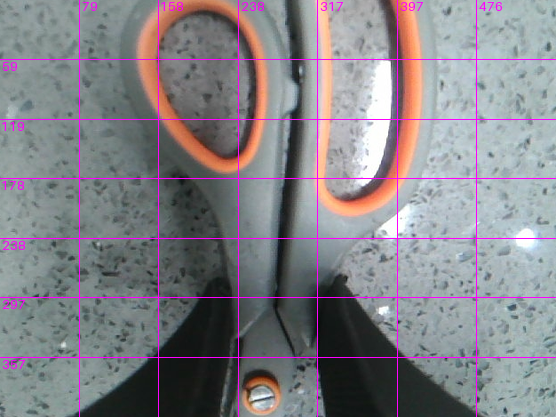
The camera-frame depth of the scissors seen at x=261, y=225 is 11.1 cm.
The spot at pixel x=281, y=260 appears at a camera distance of 11.5 cm.
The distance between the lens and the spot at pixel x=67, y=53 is 11.4 cm.
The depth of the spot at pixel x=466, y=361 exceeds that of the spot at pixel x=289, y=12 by 2.1 cm.
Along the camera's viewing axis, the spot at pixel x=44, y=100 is 11.6 cm out.
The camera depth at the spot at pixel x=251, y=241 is 11.2 cm.
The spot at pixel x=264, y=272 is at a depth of 11.4 cm.
